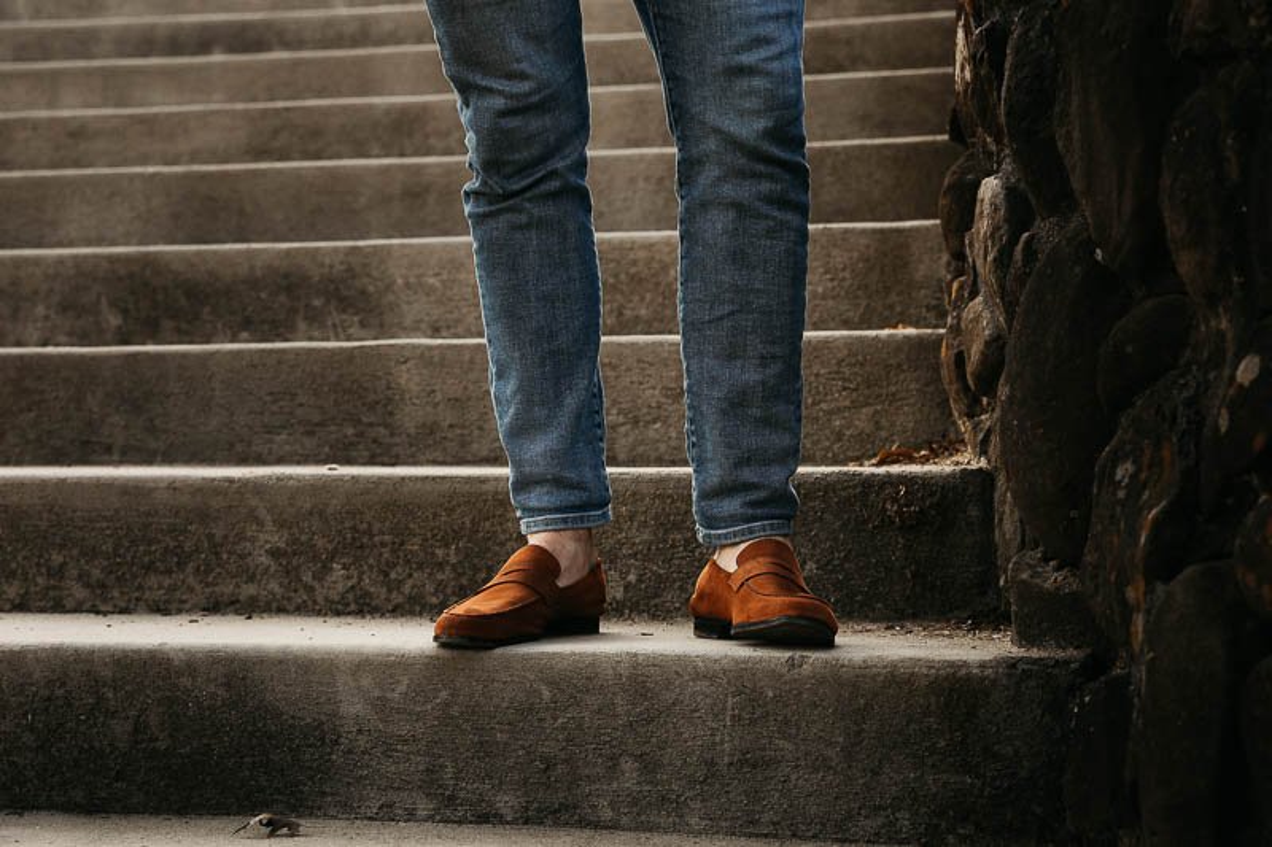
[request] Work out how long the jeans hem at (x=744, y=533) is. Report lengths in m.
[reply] approximately 0.116 m
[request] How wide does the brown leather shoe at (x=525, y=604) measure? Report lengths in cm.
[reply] approximately 10.6 cm
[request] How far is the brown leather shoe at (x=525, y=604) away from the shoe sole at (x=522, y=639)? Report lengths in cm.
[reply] approximately 4.7 cm
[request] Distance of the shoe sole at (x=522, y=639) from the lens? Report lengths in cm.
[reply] approximately 278.3 cm
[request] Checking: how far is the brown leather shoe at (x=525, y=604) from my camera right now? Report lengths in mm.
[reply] approximately 2767 mm
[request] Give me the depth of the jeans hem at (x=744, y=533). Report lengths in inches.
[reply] approximately 108.0 in
